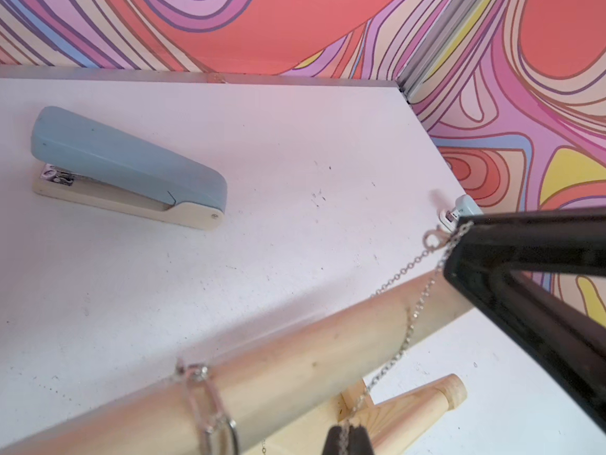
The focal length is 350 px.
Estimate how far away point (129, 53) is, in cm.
40.8
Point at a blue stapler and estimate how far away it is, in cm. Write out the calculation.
Location: (128, 168)
Opposite edges: (117, 211), (138, 138)
Size in the image = √((138 - 117)² + (211 - 138)²) = 76 px
Real size ≈ 6.8 cm
Distance = focal length · real size / size in the image = 350 · 6.8 / 76 = 31.3 cm
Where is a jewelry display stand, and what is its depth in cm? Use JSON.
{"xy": [100, 451], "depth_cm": 5.7}
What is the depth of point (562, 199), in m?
0.587
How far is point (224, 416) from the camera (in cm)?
6.8
